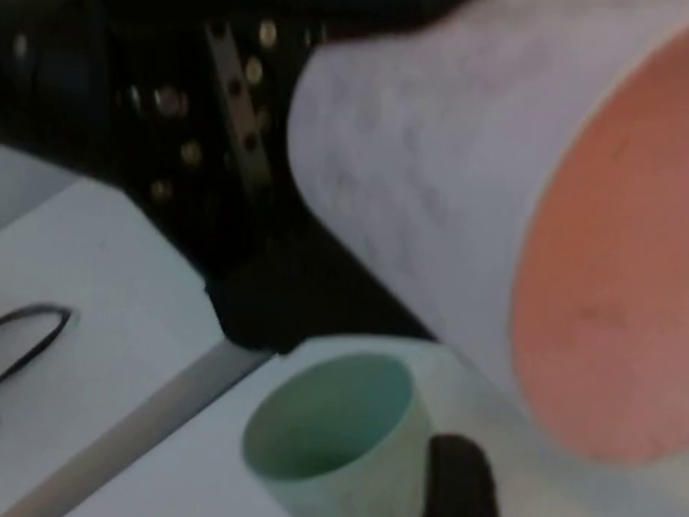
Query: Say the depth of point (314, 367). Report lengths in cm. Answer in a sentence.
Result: Point (314, 367) sits 40.6 centimetres from the camera.
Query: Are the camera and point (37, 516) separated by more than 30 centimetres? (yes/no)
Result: Yes.
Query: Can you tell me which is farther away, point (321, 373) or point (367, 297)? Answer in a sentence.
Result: Comparing how far point (321, 373) and point (367, 297) are from the camera, the farther is point (321, 373).
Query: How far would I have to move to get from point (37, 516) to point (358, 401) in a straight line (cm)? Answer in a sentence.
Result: The 3D distance between point (37, 516) and point (358, 401) comes to 30.7 centimetres.
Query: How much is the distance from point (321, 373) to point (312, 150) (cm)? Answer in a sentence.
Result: A straight line from point (321, 373) to point (312, 150) would be 24.2 centimetres long.
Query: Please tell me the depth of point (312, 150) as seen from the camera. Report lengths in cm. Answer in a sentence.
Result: The camera sees point (312, 150) at a depth of 17.6 centimetres.
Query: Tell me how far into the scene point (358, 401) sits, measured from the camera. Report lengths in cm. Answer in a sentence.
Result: Measured from the camera, point (358, 401) is 40.5 centimetres away.
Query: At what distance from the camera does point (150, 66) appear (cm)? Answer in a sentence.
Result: Point (150, 66) is at a depth of 22.4 centimetres.
